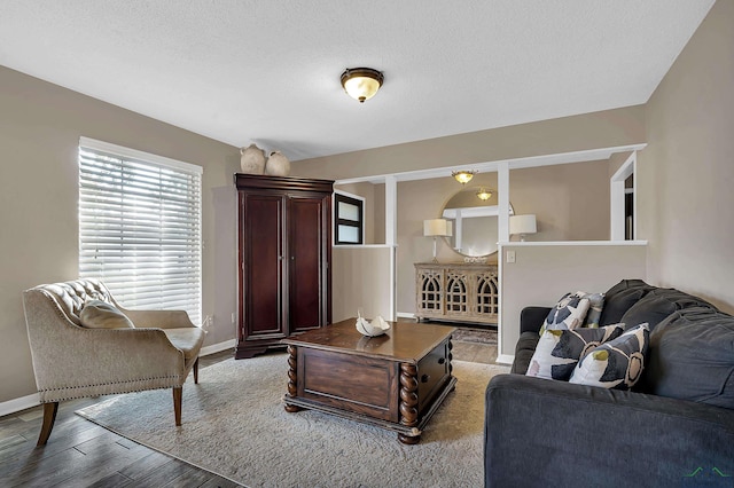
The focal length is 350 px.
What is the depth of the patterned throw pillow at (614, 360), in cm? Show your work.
Edges: (574, 368), (644, 368)
Physical size ≈ 25.6 cm
Size in the image = 644 - 574 = 70 px
Depth = focal length * physical size / size in the image = 350 * 25.6 / 70 = 128.0 cm
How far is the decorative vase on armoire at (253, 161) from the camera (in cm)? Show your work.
Edges: (253, 143), (253, 174)
Physical size ≈ 34.6 cm
Size in the image = 174 - 143 = 31 px
Depth = focal length * physical size / size in the image = 350 * 34.6 / 31 = 390.6 cm
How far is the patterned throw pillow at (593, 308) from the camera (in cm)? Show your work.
Edges: (596, 293), (593, 327)
Physical size ≈ 22.6 cm
Size in the image = sqrt((596 - 593)^2 + (327 - 293)^2) = 34 px
Depth = focal length * physical size / size in the image = 350 * 22.6 / 34 = 232.6 cm
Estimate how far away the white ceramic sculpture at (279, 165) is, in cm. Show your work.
Edges: (277, 151), (277, 176)
Physical size ≈ 28.8 cm
Size in the image = 176 - 151 = 25 px
Depth = focal length * physical size / size in the image = 350 * 28.8 / 25 = 403.2 cm
